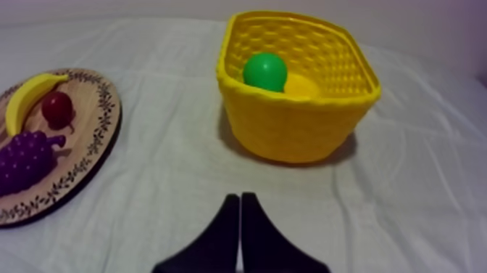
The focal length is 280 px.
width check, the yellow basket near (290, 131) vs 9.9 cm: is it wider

Yes.

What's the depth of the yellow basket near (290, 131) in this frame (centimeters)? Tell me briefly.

Close to 28.7 cm.

